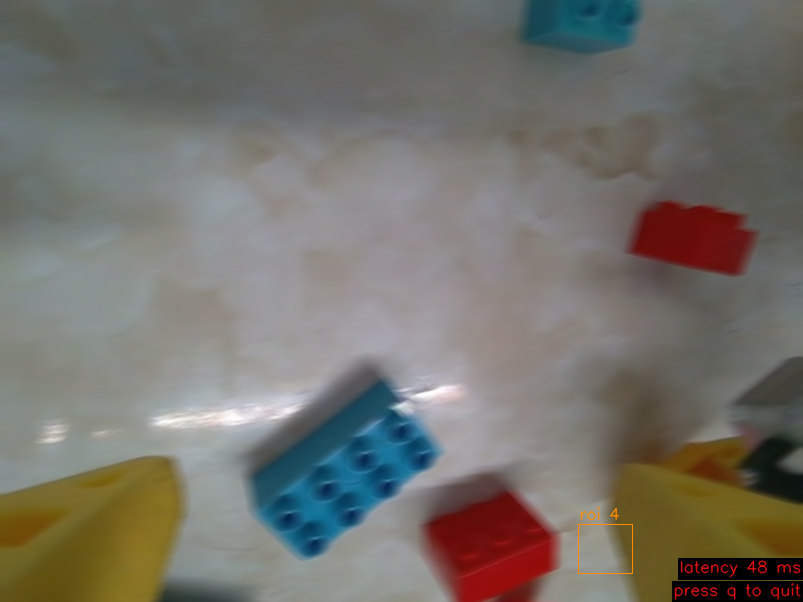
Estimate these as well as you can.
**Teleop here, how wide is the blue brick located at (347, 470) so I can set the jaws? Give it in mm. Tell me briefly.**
The true width of the blue brick located at (347, 470) is 36 mm.

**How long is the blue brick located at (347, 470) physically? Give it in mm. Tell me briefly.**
The estimate for the length of the blue brick located at (347, 470) is 62 mm.

